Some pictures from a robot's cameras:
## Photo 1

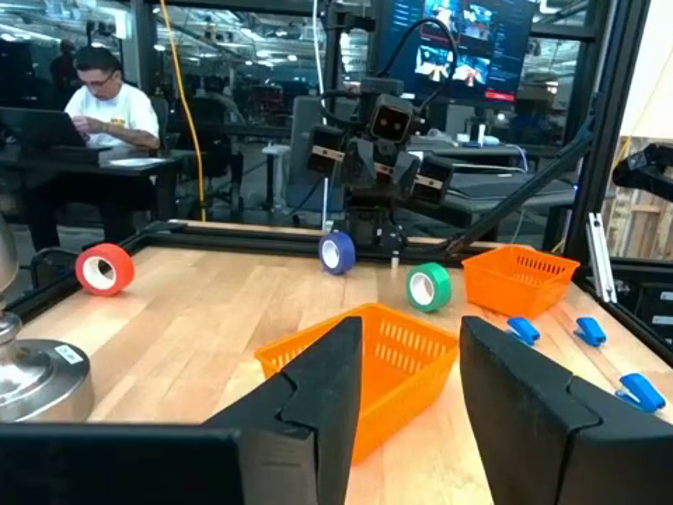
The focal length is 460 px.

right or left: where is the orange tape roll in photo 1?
left
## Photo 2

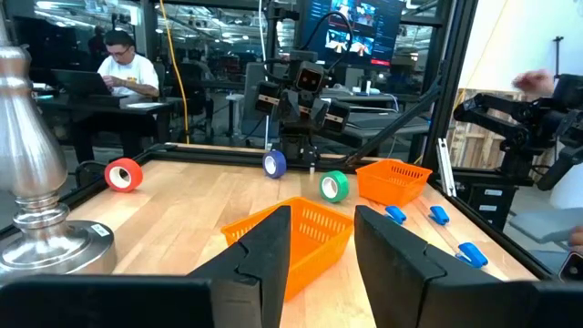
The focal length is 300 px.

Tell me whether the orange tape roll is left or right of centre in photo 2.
left
